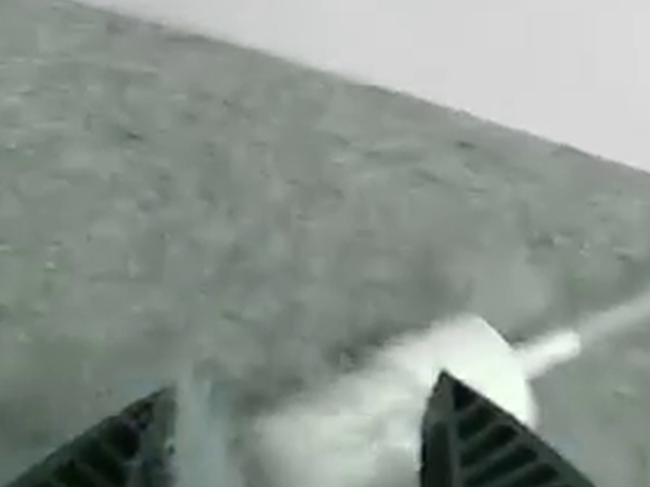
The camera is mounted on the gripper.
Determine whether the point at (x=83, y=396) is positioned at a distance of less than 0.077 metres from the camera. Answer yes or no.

no

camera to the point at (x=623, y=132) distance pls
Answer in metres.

about 0.232 metres

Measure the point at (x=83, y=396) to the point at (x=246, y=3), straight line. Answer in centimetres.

about 12.0 centimetres

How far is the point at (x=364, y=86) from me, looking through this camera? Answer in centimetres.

about 22.3 centimetres

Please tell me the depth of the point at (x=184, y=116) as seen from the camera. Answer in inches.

about 8.3 inches

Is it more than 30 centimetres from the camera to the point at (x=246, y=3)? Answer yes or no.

no

